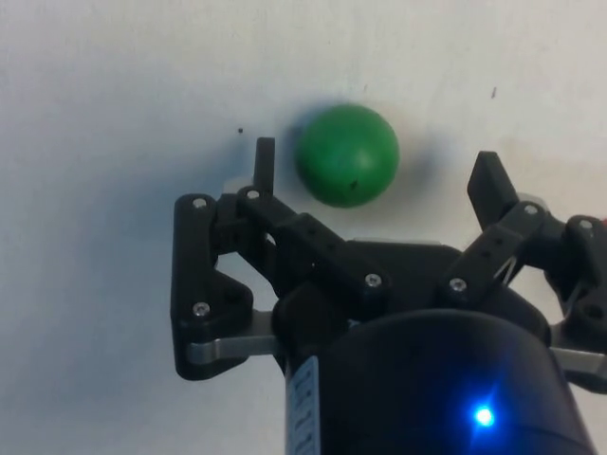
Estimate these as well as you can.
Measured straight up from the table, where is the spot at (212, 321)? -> 0.135 meters.
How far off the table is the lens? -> 0.236 meters.
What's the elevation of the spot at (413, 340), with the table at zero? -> 0.159 meters.
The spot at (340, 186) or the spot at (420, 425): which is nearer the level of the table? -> The spot at (340, 186).
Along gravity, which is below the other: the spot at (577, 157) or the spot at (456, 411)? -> The spot at (577, 157).
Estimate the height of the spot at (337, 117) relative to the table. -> 0.023 meters.
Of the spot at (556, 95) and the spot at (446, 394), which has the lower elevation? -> The spot at (556, 95).
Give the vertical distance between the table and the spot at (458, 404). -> 0.175 meters.
